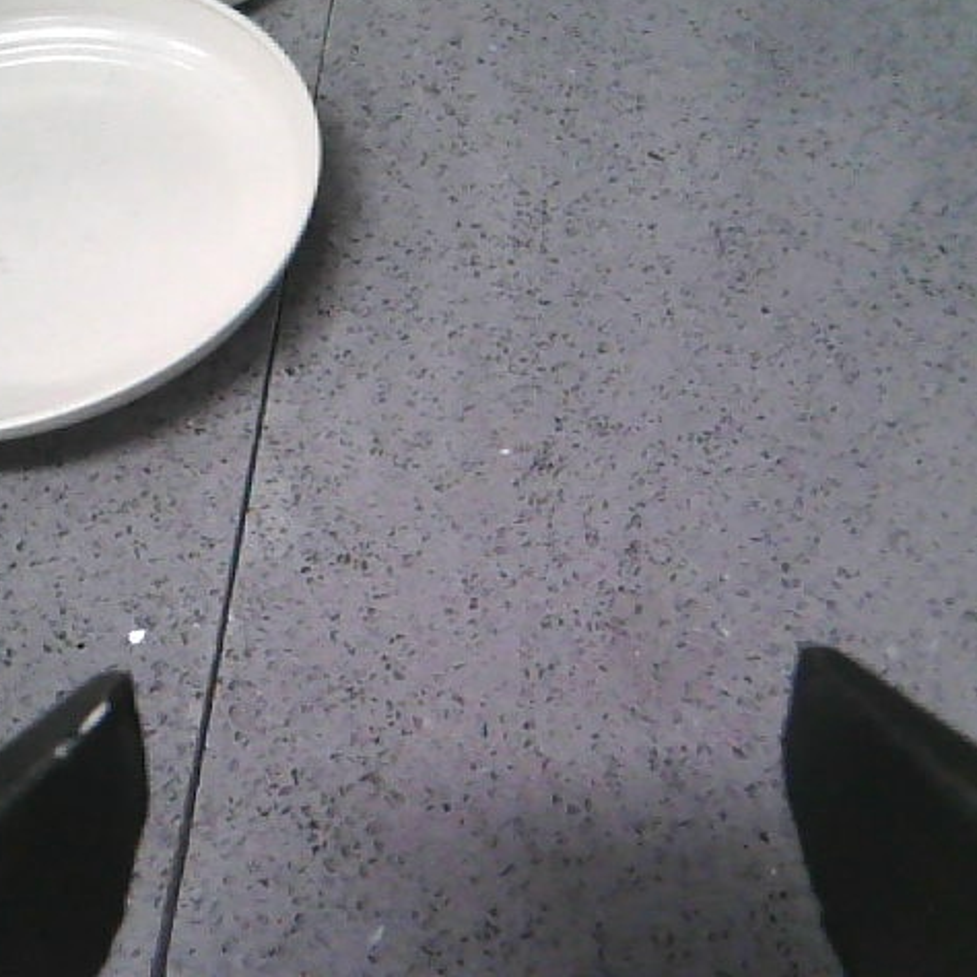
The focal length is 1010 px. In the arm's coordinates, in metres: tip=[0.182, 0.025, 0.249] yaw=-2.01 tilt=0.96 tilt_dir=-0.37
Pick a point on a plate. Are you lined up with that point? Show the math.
Plate: pixel (62, 178)
Spot straight below the gripper: (538, 928)
Error right in the image ≈ -0.144 m
Error up in the image ≈ 0.234 m
Image right, in the arm's axes = (cos(yaw), sin(yaw)) = (cos(-2.01), sin(-2.01)) = (-0.425, -0.905)
Image up, in the arm's axes = (-sin(yaw), cos(yaw)) = (0.905, -0.425)
Move = error right × image right + error up × image up = -0.144 × (-0.425, -0.905) + 0.234 × (0.905, -0.425) = (0.273, 0.031) m
Goal = tip + move = (0.182, 0.025) + (0.273, 0.031) = (0.455, 0.056) m
Distance to move = √(0.273² + 0.031²) = 0.275 m
Lined up (within 0.02 m)? 0.275 ≥ 0.02, so no
